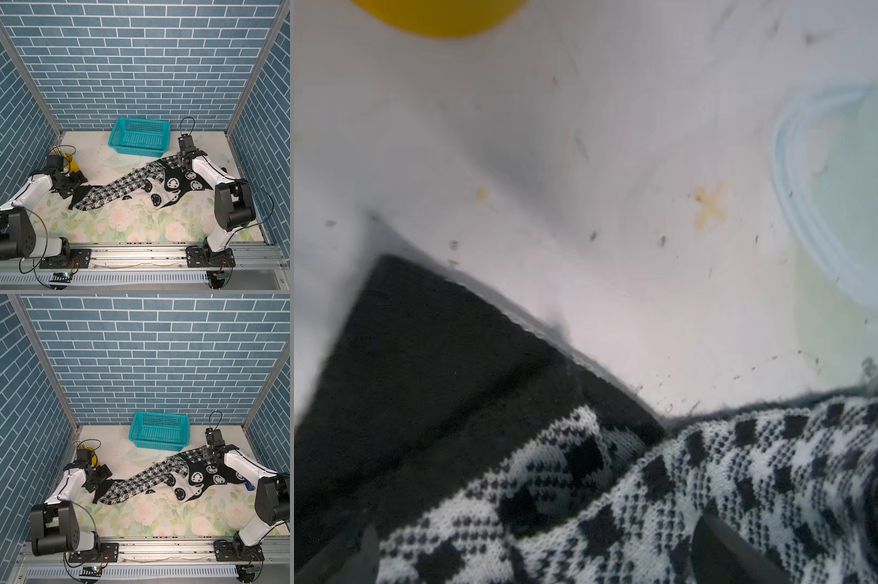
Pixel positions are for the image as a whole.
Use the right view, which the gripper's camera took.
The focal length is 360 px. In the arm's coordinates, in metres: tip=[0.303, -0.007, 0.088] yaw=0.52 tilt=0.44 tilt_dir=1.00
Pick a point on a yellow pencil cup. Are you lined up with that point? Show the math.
Yellow pencil cup: at (430, 0)
Spot straight below the gripper: (470, 399)
Offset right in the image ≈ -0.007 m
Offset up in the image ≈ 0.137 m
Image right, in the arm's axes = (cos(yaw), sin(yaw)) = (cos(0.52), sin(0.52)) = (0.868, 0.497)
Image up, in the arm's axes = (-sin(yaw), cos(yaw)) = (-0.497, 0.868)
Move = offset right · image right + offset up · image up = -0.007 · (0.868, 0.497) + 0.137 · (-0.497, 0.868) = (-0.074, 0.115) m
New position = tip + move = (0.303, -0.007) + (-0.074, 0.115) = (0.229, 0.108) m
Length of the move = √((-0.074)² + 0.115²) = 0.137 m
Lined up (within 0.02 m)? 0.137 ≥ 0.02, so no
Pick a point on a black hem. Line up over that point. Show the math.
Black hem: at (419, 367)
Spot straight below the gripper: (470, 399)
Offset right in the image ≈ -0.020 m
Offset up in the image ≈ 0.017 m
Image right, in the arm's axes = (cos(yaw), sin(yaw)) = (cos(0.52), sin(0.52)) = (0.868, 0.497)
Image up, in the arm's axes = (-sin(yaw), cos(yaw)) = (-0.497, 0.868)
Move = offset right · image right + offset up · image up = -0.020 · (0.868, 0.497) + 0.017 · (-0.497, 0.868) = (-0.026, 0.005) m
New position = tip + move = (0.303, -0.007) + (-0.026, 0.005) = (0.277, -0.002) m
Length of the move = √((-0.026)² + 0.005²) = 0.026 m
Lined up before moving (within 0.02 m)? 0.026 ≥ 0.02, so no
